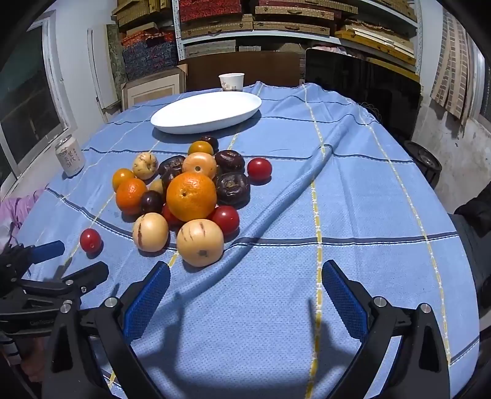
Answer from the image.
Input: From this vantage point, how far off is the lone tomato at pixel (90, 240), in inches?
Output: Roughly 6.4 inches from the viewpoint.
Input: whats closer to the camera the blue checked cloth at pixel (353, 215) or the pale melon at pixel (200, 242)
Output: The pale melon is the nearer one.
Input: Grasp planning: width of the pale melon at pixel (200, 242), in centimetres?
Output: That'd be about 4.0 centimetres.
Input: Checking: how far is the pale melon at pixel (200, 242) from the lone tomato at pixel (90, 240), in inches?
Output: Roughly 5.7 inches in a straight line.
